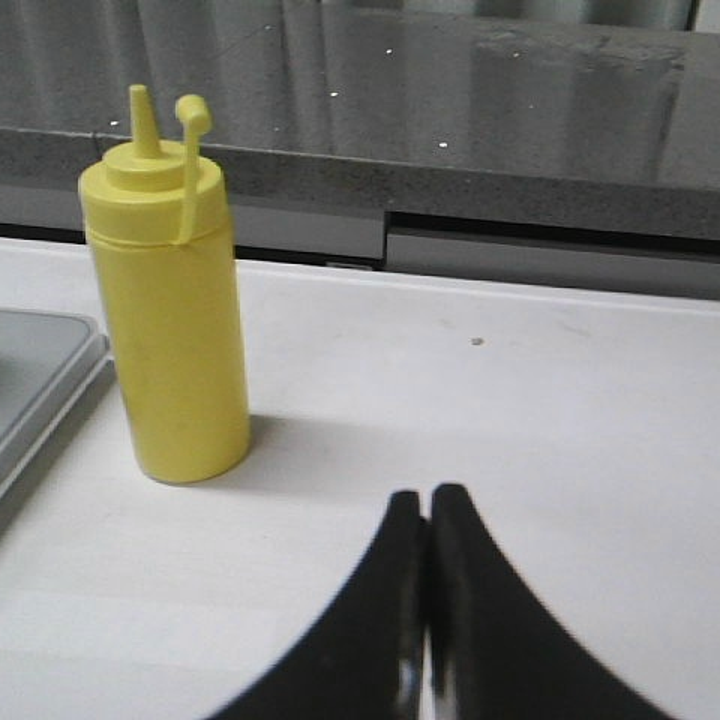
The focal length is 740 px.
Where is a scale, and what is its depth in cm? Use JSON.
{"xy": [30, 363], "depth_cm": 41.7}
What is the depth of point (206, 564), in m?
0.353
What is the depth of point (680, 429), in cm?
45.7
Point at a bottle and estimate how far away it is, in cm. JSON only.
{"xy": [156, 216], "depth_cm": 31.0}
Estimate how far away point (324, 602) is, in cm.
34.0
